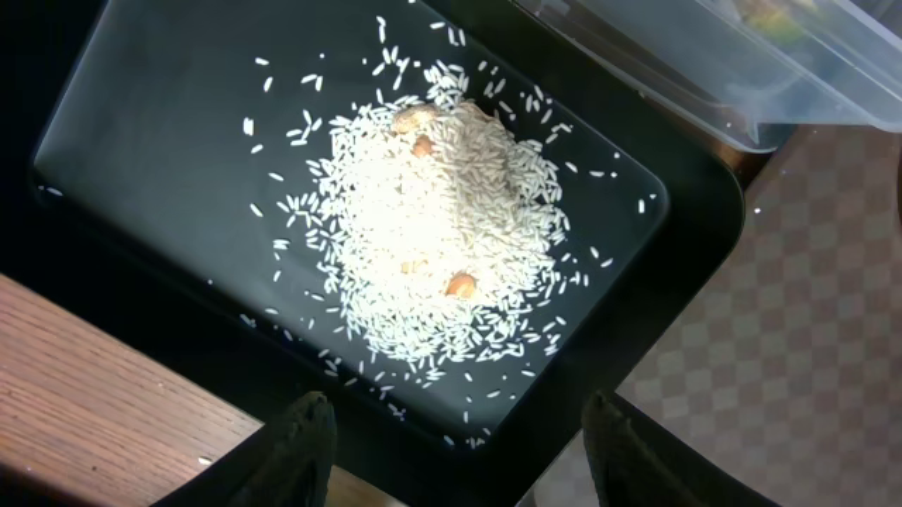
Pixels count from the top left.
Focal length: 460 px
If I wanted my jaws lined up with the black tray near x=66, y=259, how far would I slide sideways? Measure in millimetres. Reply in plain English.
The lateral move that lines the hand up with the black tray near x=66, y=259 is 165 millimetres to the left.
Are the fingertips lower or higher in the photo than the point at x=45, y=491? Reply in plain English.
The fingertips are higher in the photo.
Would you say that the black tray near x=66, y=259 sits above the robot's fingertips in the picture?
Yes.
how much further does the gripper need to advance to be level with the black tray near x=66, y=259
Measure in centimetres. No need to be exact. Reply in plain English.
Only counting the approach direction, the black tray near x=66, y=259 is forward of the fingertip plane by 10 centimetres.
